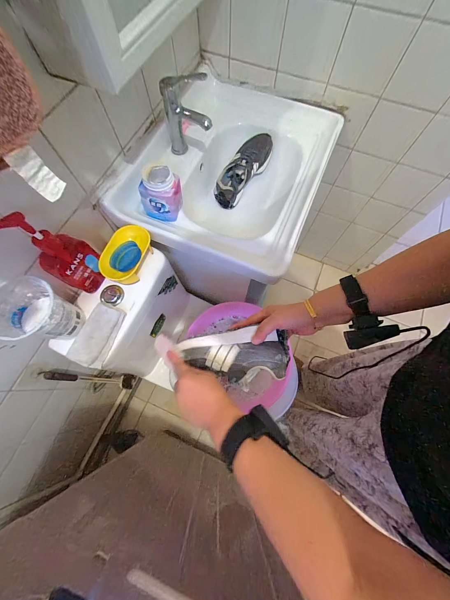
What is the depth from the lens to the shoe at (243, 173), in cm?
76.8
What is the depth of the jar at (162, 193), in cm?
59.6
